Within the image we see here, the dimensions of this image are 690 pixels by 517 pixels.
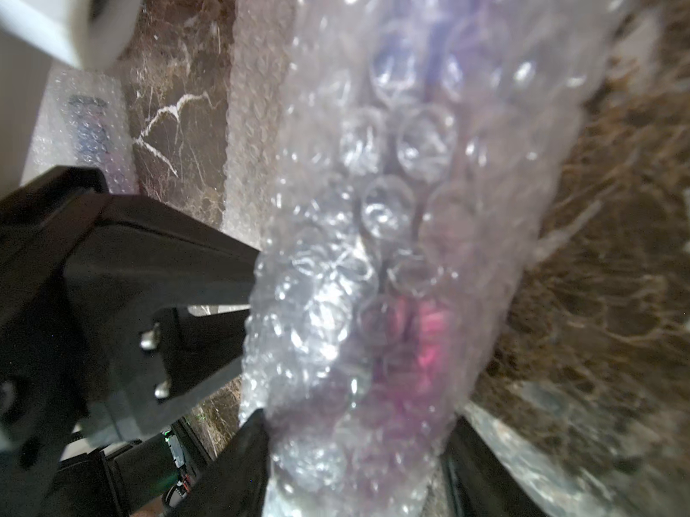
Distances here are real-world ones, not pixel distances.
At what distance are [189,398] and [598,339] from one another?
5.07 inches

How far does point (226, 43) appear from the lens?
0.547 ft

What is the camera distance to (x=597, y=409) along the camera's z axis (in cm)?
7.8

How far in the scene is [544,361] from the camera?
84 millimetres

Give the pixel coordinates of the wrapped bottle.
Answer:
(409, 322)

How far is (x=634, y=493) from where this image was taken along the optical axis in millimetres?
75

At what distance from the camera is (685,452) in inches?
2.64

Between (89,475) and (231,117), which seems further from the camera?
(89,475)

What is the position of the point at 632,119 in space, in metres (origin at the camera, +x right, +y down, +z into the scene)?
(0.066, -0.030, 0.063)

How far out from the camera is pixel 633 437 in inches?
2.89

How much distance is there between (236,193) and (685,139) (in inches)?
7.58

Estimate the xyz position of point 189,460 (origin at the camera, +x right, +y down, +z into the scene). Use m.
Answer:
(-0.185, 0.227, 0.356)

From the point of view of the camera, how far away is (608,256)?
0.231 ft

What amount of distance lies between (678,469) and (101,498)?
0.472 metres

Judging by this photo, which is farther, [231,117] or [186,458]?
[186,458]

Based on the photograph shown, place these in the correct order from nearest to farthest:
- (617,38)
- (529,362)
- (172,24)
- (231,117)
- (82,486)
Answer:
(617,38) → (529,362) → (231,117) → (172,24) → (82,486)

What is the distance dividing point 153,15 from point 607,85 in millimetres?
295

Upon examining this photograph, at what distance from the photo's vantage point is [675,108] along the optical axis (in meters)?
0.059
